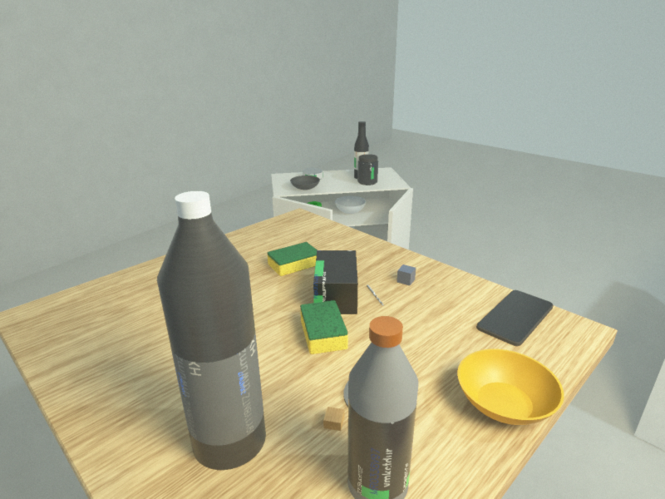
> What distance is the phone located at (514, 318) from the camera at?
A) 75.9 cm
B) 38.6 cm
A
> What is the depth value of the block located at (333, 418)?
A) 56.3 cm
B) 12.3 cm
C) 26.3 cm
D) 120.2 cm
A
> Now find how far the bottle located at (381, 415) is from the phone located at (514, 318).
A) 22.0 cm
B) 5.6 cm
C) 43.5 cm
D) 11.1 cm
C
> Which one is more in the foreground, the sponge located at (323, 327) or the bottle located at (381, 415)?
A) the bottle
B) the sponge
A
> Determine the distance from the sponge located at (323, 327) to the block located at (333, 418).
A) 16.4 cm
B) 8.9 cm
A
